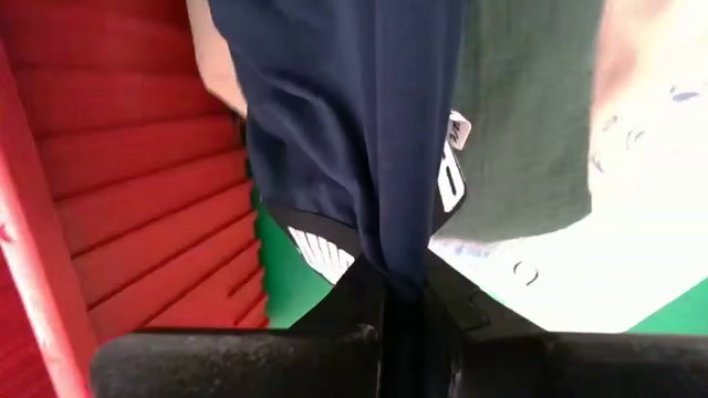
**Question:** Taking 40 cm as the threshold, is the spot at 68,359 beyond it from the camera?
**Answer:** no

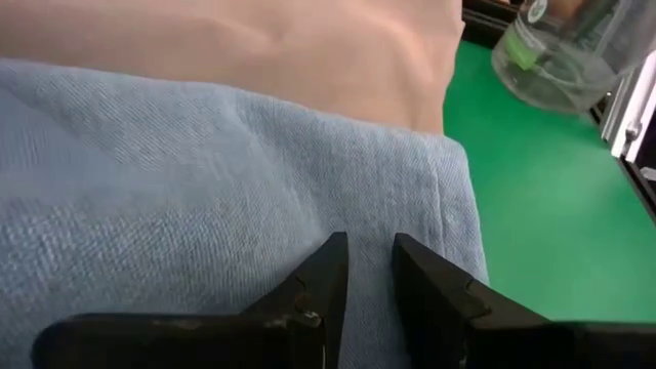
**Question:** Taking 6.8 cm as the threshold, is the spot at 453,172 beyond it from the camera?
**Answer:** yes

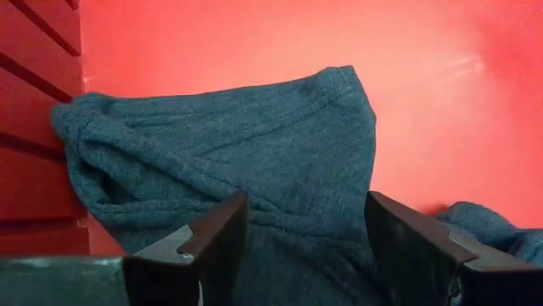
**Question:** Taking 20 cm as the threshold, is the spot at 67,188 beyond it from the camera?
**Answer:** no

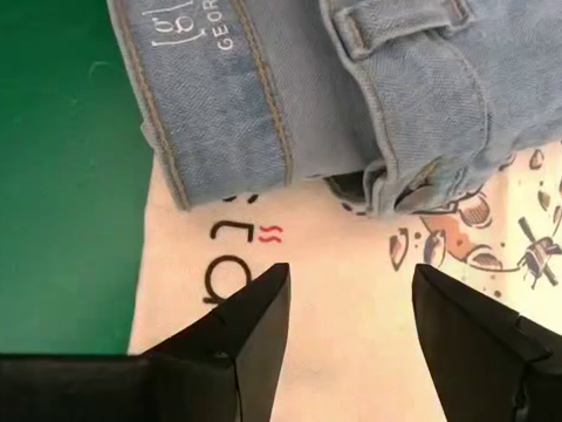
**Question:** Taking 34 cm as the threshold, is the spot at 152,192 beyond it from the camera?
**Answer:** no

